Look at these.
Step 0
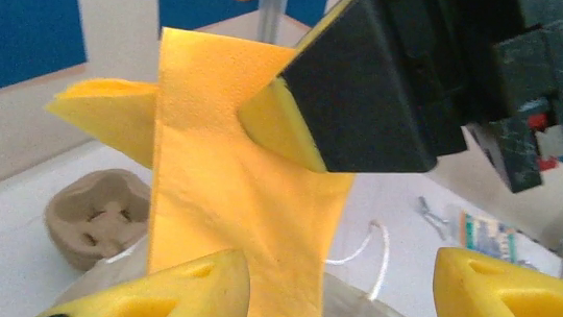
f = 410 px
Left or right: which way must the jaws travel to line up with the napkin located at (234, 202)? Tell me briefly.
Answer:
The napkin located at (234, 202) lies to the gripper's left.
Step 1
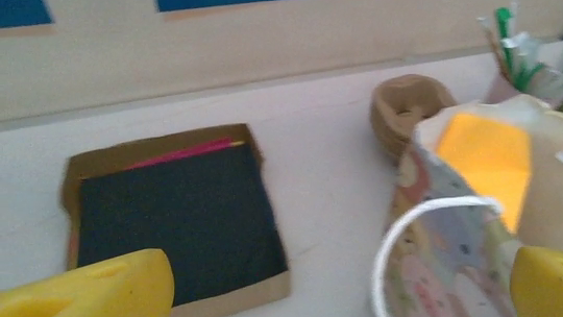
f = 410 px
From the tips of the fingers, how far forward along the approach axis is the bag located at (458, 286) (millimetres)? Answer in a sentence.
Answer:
The approach-axis offset between the TCP and the bag located at (458, 286) is 107 millimeters.
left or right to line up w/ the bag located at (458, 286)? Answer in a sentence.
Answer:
To grasp the bag located at (458, 286), the jaws have to slide right.
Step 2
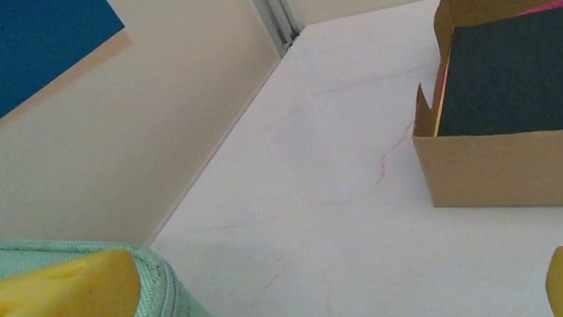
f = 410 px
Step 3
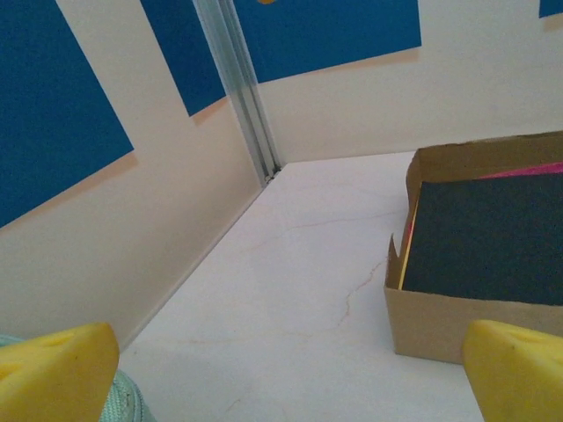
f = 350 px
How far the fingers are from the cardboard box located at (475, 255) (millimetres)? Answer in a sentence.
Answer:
The distance from the fingertips to the cardboard box located at (475, 255) is 219 millimeters.
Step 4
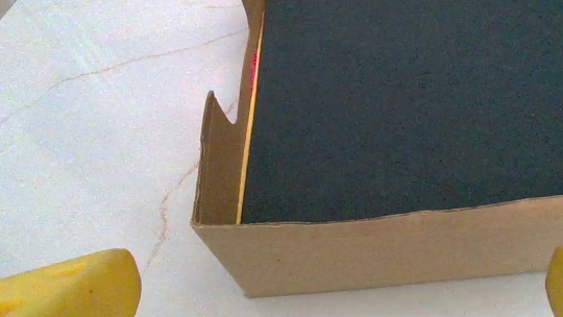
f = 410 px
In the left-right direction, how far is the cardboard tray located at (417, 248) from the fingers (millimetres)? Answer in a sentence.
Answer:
Relative to the jaws, the side-to-side position of the cardboard tray located at (417, 248) is 24 millimeters right.
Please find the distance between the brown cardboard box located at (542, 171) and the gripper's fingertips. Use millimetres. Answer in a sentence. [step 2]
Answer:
The separation between the fingertips and the brown cardboard box located at (542, 171) measures 159 millimeters.
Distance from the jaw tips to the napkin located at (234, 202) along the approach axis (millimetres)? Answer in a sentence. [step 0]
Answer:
Projected onto the approach axis, the distance from the fingertips to the napkin located at (234, 202) comes to 56 millimeters.
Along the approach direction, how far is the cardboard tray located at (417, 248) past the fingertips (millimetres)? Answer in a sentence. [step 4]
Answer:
Ignoring sideways offset, the cardboard tray located at (417, 248) is ahead of the fingertips along the approach axis by 26 millimeters.
